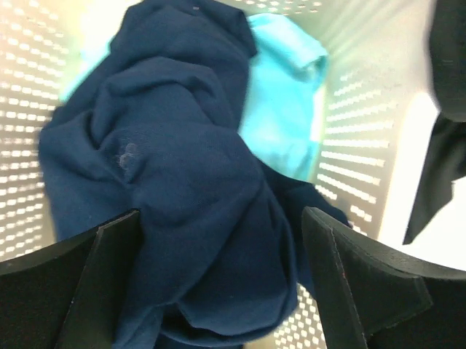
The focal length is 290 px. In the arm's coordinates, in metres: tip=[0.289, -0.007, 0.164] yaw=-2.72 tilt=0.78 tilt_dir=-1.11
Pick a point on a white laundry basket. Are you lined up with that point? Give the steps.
White laundry basket: pixel (377, 109)
Spot straight below the gripper: (221, 213)
Gap right in the picture ≈ 0.090 m
Gap up in the picture ≈ 0.056 m
Picture right, in the arm's axes = (cos(yaw), sin(yaw)) = (cos(-2.72), sin(-2.72)) = (-0.912, -0.409)
Picture up, in the arm's axes = (-sin(yaw), cos(yaw)) = (0.409, -0.912)
Move = gap right × picture right + gap up × picture up = 0.090 × (-0.912, -0.409) + 0.056 × (0.409, -0.912) = (-0.059, -0.088) m
Goal = tip + move = (0.289, -0.007) + (-0.059, -0.088) = (0.230, -0.095) m
Distance to move = √((-0.059)² + (-0.088)²) = 0.106 m
Lined up (within 0.02 m)? 0.106 ≥ 0.02, so no
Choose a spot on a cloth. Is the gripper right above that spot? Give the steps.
Cloth: pixel (288, 67)
Spot straight below the gripper: (221, 213)
Gap right in the picture ≈ 0.052 m
Gap up in the picture ≈ 0.105 m
Picture right, in the arm's axes = (cos(yaw), sin(yaw)) = (cos(-2.72), sin(-2.72)) = (-0.912, -0.409)
Picture up, in the arm's axes = (-sin(yaw), cos(yaw)) = (0.409, -0.912)
Move = gap right × picture right + gap up × picture up = 0.052 × (-0.912, -0.409) + 0.105 × (0.409, -0.912) = (-0.004, -0.117) m
Goal = tip + move = (0.289, -0.007) + (-0.004, -0.117) = (0.285, -0.124) m
Distance to move = √((-0.004)² + (-0.117)²) = 0.117 m
Lined up (within 0.02 m)? 0.117 ≥ 0.02, so no
